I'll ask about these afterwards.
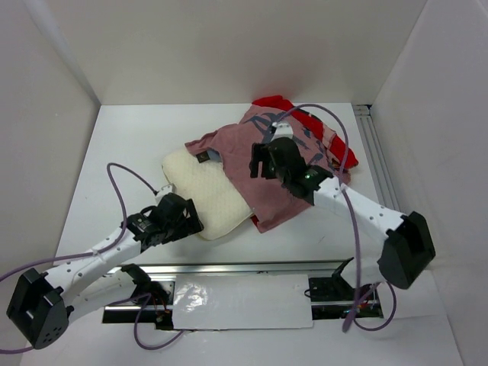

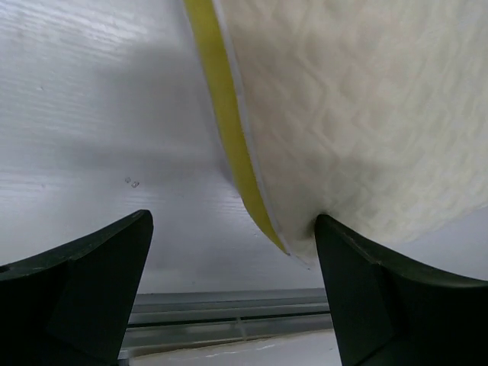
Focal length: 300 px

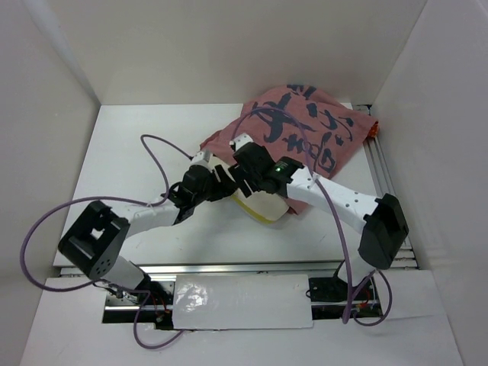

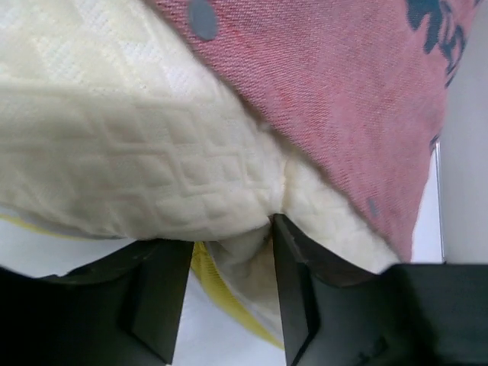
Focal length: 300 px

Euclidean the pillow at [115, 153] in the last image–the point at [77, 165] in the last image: 11 millimetres
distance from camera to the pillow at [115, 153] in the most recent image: 86 millimetres
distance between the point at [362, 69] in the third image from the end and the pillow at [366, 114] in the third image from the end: 20 millimetres
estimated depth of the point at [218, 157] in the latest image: 107 millimetres
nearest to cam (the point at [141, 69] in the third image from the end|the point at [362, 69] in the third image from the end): the point at [362, 69] in the third image from the end
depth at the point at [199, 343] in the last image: 215 millimetres
